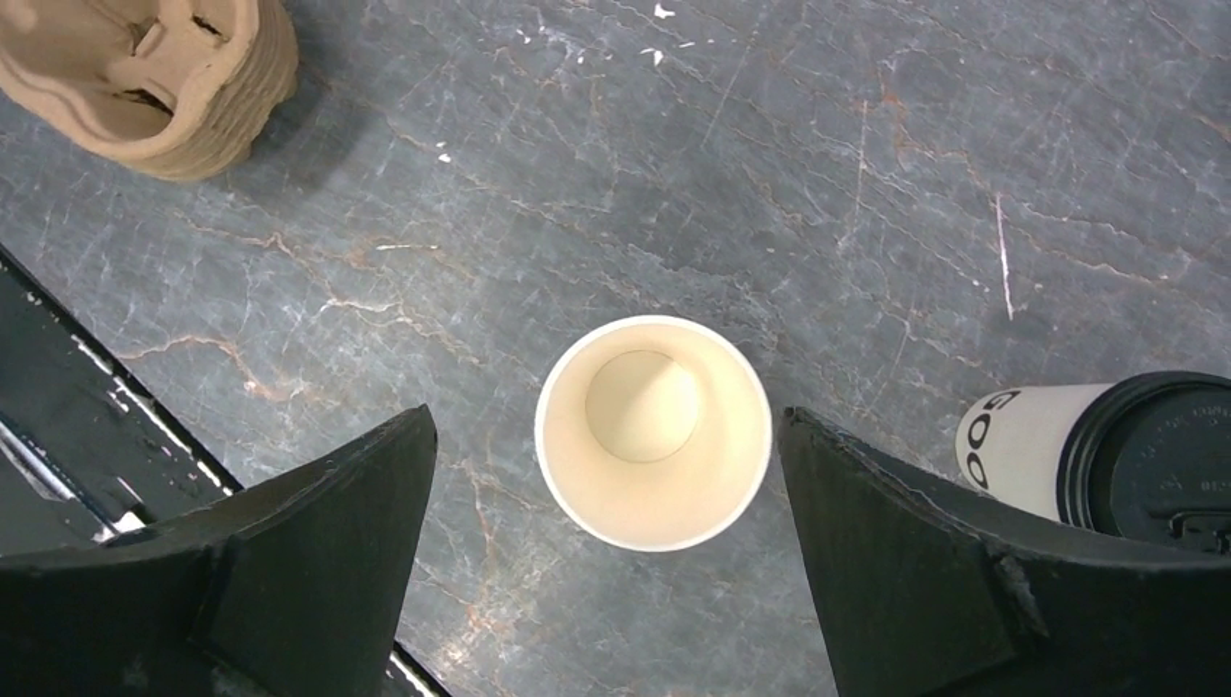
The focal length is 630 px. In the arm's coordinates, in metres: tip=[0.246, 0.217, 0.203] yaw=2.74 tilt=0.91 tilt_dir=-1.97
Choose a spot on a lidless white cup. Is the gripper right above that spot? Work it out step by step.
Lidless white cup: at (652, 417)
Where the gripper would land: (611, 389)
Gap right in the image ≈ 0.022 m
Gap up in the image ≈ -0.014 m
Image right, in the arm's axes = (cos(yaw), sin(yaw)) = (cos(2.74), sin(2.74)) = (-0.920, 0.391)
Image up, in the arm's axes = (-sin(yaw), cos(yaw)) = (-0.391, -0.920)
Move = gap right × image right + gap up × image up = 0.022 × (-0.920, 0.391) + (-0.014) × (-0.391, -0.920) = (-0.015, 0.021) m
Goal = tip + move = (0.246, 0.217) + (-0.015, 0.021) = (0.231, 0.238) m
Distance to move = √((-0.015)² + 0.021²) = 0.026 m
Lined up (within 0.02 m)? 0.026 ≥ 0.02, so no
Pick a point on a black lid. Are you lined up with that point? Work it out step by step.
Black lid: at (1160, 463)
Where the gripper would land: (611, 389)
Gap right in the image ≈ 0.201 m
Gap up in the image ≈ -0.022 m
Image right, in the arm's axes = (cos(yaw), sin(yaw)) = (cos(2.74), sin(2.74)) = (-0.920, 0.391)
Image up, in the arm's axes = (-sin(yaw), cos(yaw)) = (-0.391, -0.920)
Move = gap right × image right + gap up × image up = 0.201 × (-0.920, 0.391) + (-0.022) × (-0.391, -0.920) = (-0.176, 0.099) m
Goal = tip + move = (0.246, 0.217) + (-0.176, 0.099) = (0.070, 0.316) m
Distance to move = √((-0.176)² + 0.099²) = 0.202 m
Lined up (within 0.02 m)? 0.202 ≥ 0.02, so no
